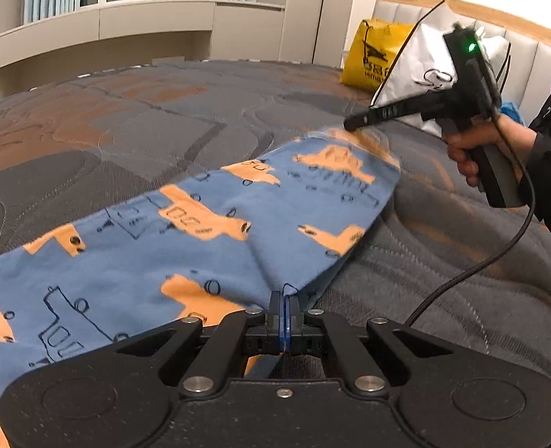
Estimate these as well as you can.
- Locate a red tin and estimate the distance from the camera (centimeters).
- can't see any red tin
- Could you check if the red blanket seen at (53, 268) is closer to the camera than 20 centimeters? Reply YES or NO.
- not visible
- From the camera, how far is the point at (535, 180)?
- around 19.5 centimeters
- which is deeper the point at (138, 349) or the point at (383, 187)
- the point at (383, 187)
